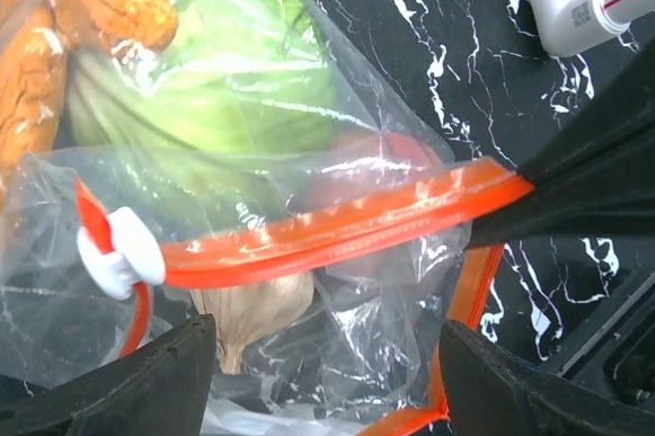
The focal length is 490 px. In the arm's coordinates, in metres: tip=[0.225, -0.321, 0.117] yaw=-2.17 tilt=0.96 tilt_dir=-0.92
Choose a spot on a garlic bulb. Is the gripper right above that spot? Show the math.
Garlic bulb: pixel (256, 309)
Going straight down, the gripper lands at: (243, 311)
Error right in the picture ≈ -0.015 m (measured parallel to the ground, though from here the point appears right of the landing spot)
Error up in the picture ≈ 0.006 m
Picture right, in the arm's axes = (cos(yaw), sin(yaw)) = (cos(-2.17), sin(-2.17)) = (-0.564, -0.826)
Picture up, in the arm's axes = (-sin(yaw), cos(yaw)) = (0.826, -0.564)
Move = error right × picture right + error up × picture up = -0.015 × (-0.564, -0.826) + 0.006 × (0.826, -0.564) = (0.013, 0.009) m
Target = tip + move = (0.225, -0.321) + (0.013, 0.009) = (0.238, -0.312) m
Distance to move = √(0.013² + 0.009²) = 0.016 m
Lined up (within 0.02 m)? 0.016 < 0.02, so yes
